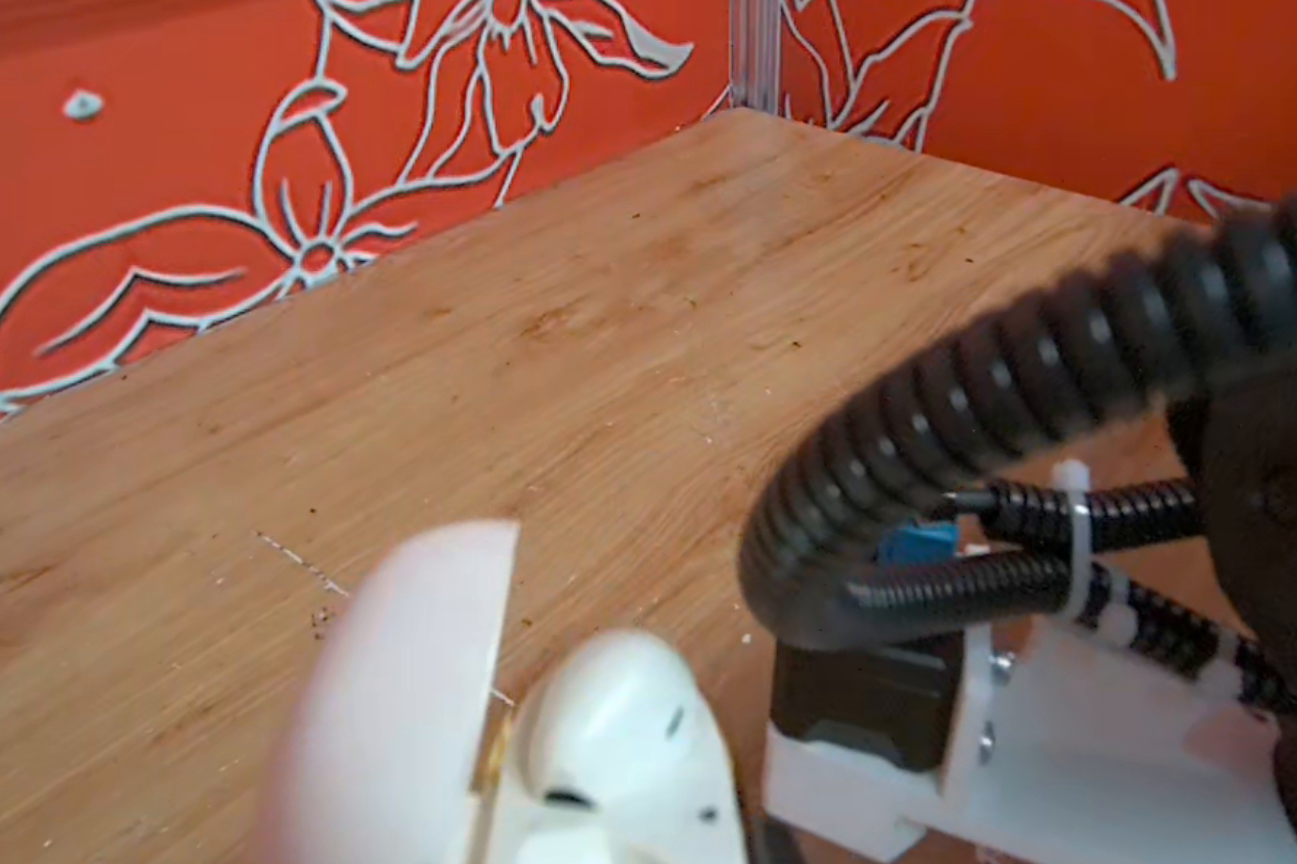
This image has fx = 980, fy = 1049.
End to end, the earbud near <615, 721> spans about 18 mm.
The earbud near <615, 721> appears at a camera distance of 85 mm.
